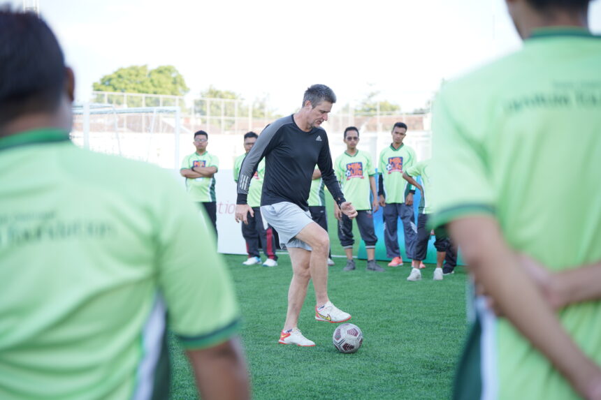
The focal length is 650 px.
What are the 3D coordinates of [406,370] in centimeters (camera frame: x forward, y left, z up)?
(525, -86, -138)

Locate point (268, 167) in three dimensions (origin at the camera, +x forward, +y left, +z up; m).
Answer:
(6.38, 0.31, 0.32)

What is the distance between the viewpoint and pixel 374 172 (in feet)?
42.2

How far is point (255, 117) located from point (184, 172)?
45.7 meters

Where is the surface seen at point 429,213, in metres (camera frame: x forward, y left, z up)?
(10.53, -2.10, -0.23)

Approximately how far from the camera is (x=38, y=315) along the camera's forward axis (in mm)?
1344

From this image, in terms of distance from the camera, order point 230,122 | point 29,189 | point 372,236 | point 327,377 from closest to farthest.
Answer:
point 29,189 → point 327,377 → point 372,236 → point 230,122

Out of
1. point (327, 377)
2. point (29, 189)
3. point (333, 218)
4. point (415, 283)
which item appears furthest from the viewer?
point (333, 218)

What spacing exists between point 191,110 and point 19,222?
4732 centimetres

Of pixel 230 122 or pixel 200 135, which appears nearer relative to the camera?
pixel 200 135

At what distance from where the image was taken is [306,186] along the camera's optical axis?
6410mm

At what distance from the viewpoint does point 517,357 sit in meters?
1.49

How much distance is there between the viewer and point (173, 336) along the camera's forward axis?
6.61 m

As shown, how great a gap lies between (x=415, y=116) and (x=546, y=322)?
40500mm

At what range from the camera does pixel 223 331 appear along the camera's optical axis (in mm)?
1441

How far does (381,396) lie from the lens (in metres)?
4.59

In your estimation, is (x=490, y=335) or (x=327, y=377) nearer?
(x=490, y=335)

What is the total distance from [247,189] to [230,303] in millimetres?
4847

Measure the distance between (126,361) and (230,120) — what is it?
46072mm

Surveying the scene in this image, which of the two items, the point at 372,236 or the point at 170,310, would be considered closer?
the point at 170,310

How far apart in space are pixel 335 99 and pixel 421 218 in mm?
4880

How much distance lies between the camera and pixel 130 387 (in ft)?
4.80

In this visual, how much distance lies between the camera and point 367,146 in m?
42.5
